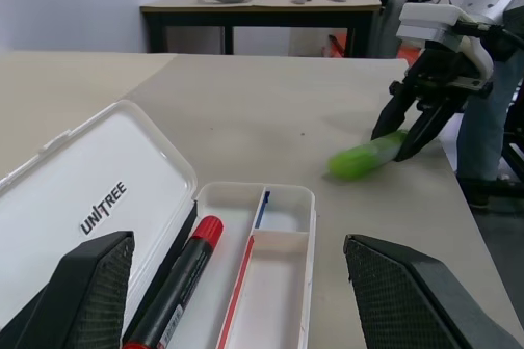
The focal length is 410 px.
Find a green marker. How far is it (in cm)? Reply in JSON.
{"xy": [357, 161], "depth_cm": 33.9}
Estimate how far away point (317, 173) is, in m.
0.354
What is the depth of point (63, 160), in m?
0.217
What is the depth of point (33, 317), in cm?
6.6
